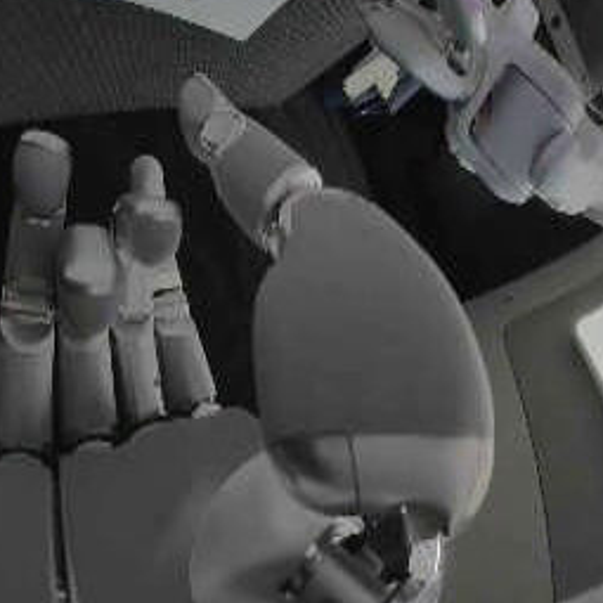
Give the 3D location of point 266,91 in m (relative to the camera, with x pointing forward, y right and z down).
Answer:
(0.544, -0.057, -0.316)

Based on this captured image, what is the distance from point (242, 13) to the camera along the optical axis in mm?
258

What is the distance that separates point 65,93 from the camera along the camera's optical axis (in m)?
0.192

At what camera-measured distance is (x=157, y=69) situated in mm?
261

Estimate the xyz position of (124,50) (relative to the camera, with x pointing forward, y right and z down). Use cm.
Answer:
(20.1, -14.3, -16.7)

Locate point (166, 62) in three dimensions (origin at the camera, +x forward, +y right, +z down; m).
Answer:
(0.262, -0.130, -0.193)

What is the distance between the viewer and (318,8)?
0.347 m

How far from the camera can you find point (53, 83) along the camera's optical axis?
0.563 ft

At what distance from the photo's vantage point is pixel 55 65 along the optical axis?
0.156 metres

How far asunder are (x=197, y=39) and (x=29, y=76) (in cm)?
17.0

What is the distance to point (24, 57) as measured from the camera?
0.128m

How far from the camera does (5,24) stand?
97 mm

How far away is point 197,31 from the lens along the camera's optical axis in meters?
0.247
